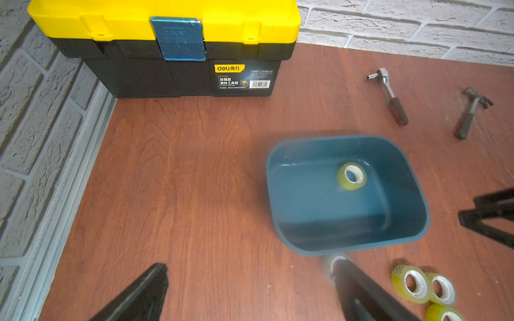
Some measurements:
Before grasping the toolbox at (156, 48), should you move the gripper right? No.
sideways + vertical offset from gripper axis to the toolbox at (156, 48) Left: 14.9 cm; up: 11.3 cm.
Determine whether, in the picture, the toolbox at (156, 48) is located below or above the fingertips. Above.
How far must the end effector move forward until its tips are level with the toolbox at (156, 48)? 25.9 cm.
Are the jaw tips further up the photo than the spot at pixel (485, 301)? Yes.
